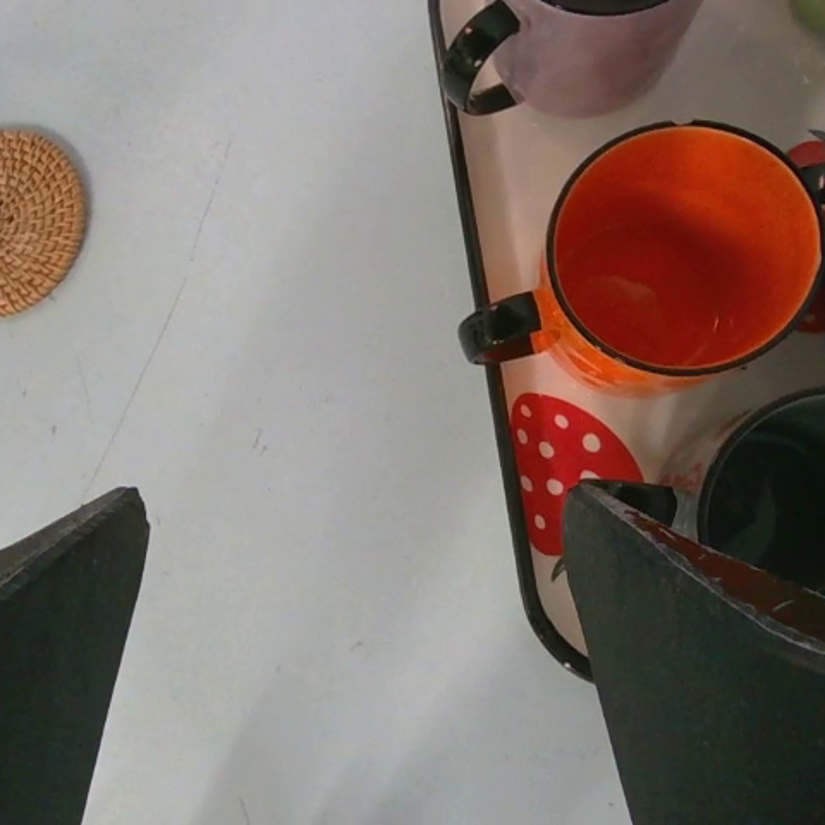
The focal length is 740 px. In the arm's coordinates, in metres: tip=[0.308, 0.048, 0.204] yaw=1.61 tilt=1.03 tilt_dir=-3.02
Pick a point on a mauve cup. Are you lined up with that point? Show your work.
Mauve cup: at (583, 50)
Spot straight below the gripper: (417, 509)
Gap right in the image ≈ 0.071 m
Gap up in the image ≈ 0.171 m
Image right, in the arm's axes = (cos(yaw), sin(yaw)) = (cos(1.61), sin(1.61)) = (-0.039, 0.999)
Image up, in the arm's axes = (-sin(yaw), cos(yaw)) = (-0.999, -0.039)
Move = gap right * image right + gap up * image up = 0.071 * (-0.039, 0.999) + 0.171 * (-0.999, -0.039) = (-0.174, 0.064) m
New position = tip + move = (0.308, 0.048) + (-0.174, 0.064) = (0.134, 0.112) m
Distance to move = sqrt((-0.174)^2 + 0.064^2) = 0.185 m
Lined up (within 0.02 m)? 0.185 >= 0.02, so no
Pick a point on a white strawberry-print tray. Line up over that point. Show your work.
White strawberry-print tray: at (760, 78)
Spot straight below the gripper: (417, 509)
Gap right in the image ≈ 0.159 m
Gap up in the image ≈ 0.191 m
Image right, in the arm's axes = (cos(yaw), sin(yaw)) = (cos(1.61), sin(1.61)) = (-0.039, 0.999)
Image up, in the arm's axes = (-sin(yaw), cos(yaw)) = (-0.999, -0.039)
Move = gap right * image right + gap up * image up = 0.159 * (-0.039, 0.999) + 0.191 * (-0.999, -0.039) = (-0.197, 0.151) m
New position = tip + move = (0.308, 0.048) + (-0.197, 0.151) = (0.111, 0.199) m
Distance to move = sqrt((-0.197)^2 + 0.151^2) = 0.248 m
Lined up before the move (within 0.02 m)? 0.248 >= 0.02, so no
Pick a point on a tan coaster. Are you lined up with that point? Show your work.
Tan coaster: at (2, 201)
Spot straight below the gripper: (417, 509)
Gap right in the image ≈ -0.213 m
Gap up in the image ≈ 0.159 m
Image right, in the arm's axes = (cos(yaw), sin(yaw)) = (cos(1.61), sin(1.61)) = (-0.039, 0.999)
Image up, in the arm's axes = (-sin(yaw), cos(yaw)) = (-0.999, -0.039)
Move = gap right * image right + gap up * image up = -0.213 * (-0.039, 0.999) + 0.159 * (-0.999, -0.039) = (-0.151, -0.219) m
New position = tip + move = (0.308, 0.048) + (-0.151, -0.219) = (0.157, -0.171) m
Distance to move = sqrt((-0.151)^2 + (-0.219)^2) = 0.266 m
Lined up (within 0.02 m)? 0.266 >= 0.02, so no
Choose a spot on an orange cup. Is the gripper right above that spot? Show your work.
Orange cup: at (684, 232)
Spot straight below the gripper: (417, 509)
Gap right in the image ≈ 0.116 m
Gap up in the image ≈ 0.114 m
Image right, in the arm's axes = (cos(yaw), sin(yaw)) = (cos(1.61), sin(1.61)) = (-0.039, 0.999)
Image up, in the arm's axes = (-sin(yaw), cos(yaw)) = (-0.999, -0.039)
Move = gap right * image right + gap up * image up = 0.116 * (-0.039, 0.999) + 0.114 * (-0.999, -0.039) = (-0.118, 0.111) m
New position = tip + move = (0.308, 0.048) + (-0.118, 0.111) = (0.190, 0.159) m
Distance to move = sqrt((-0.118)^2 + 0.111^2) = 0.162 m
Lined up (within 0.02 m)? 0.162 >= 0.02, so no
